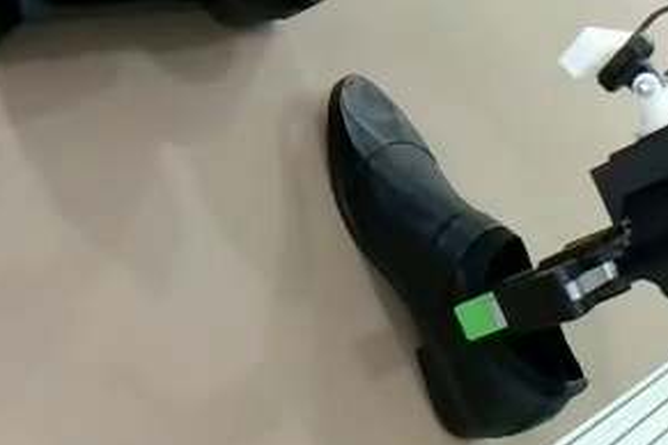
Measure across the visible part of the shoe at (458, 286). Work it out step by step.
Real size: about 27.3 cm
Edge pixels: (357, 75), (527, 427)
Apparent size = sqrt((527 - 357)^2 + (427 - 75)^2) = 391 px
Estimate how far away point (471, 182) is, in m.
0.659
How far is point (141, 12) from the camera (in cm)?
46.1
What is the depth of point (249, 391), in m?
0.495
